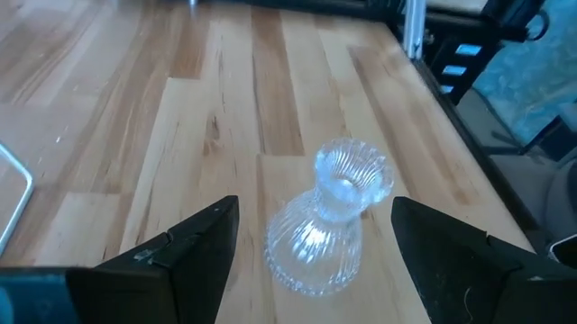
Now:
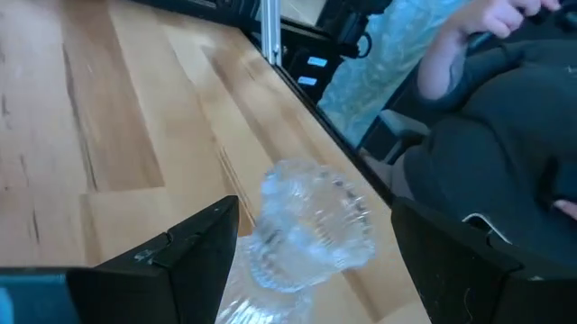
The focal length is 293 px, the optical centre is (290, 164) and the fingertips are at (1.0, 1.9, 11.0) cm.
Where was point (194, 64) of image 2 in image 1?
[339, 63]
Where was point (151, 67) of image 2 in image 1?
[306, 68]
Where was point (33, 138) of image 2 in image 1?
[234, 118]
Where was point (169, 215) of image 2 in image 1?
[304, 177]
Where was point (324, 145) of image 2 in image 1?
[444, 140]
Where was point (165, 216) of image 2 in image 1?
[301, 177]
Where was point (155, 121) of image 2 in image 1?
[304, 109]
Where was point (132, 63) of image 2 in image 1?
[293, 65]
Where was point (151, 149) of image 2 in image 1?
[298, 130]
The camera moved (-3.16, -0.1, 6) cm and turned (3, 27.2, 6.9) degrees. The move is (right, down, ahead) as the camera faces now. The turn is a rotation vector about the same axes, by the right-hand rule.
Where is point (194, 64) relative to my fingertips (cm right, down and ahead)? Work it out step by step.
Same point in image 1: (339, 63)
Lens distortion: small
With the camera's turn undone = (339, 63) rotated by (-3, -27.2, -6.9) degrees = (185, 79)
Disparity in y = 79 - 64 = 15 px
Pixels from centre = 79 - 164 = -85 px
Depth = (focal length * move down - pixels from centre * move ahead) / disparity = (293 * (-0.1) - (-85) * 6) / 15 = (-29.3 - (-510)) / 15 = 480.7 / 15 = 32.0 cm
Right of the camera ~ -10.6 cm
Down from the camera ~ -11.1 cm
Offset = (right, down, depth) - fingertips = (-10.6, -11.1, 32.0) - (1.0, 1.9, 11.0) = (-11.6, -13.0, 21.0) cm
Would the fingertips close on that exact spot? no
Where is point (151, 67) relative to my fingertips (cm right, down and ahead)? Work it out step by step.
Same point in image 1: (306, 68)
Lens distortion: small
With the camera's turn undone = (306, 68) rotated by (-3, -27.2, -6.9) degrees = (148, 84)
Disparity in y = 84 - 67 = 17 px
Pixels from centre = 84 - 164 = -80 px
Depth = (focal length * move down - pixels from centre * move ahead) / disparity = (293 * (-0.1) - (-80) * 6) / 17 = (-29.3 - (-480)) / 17 = 450.7 / 17 = 26.5 cm
Right of the camera ~ -12.8 cm
Down from the camera ~ -8.9 cm
Offset = (right, down, depth) - fingertips = (-12.8, -8.9, 26.5) - (1.0, 1.9, 11.0) = (-13.8, -10.8, 15.5) cm
Would the fingertips close on that exact spot? no
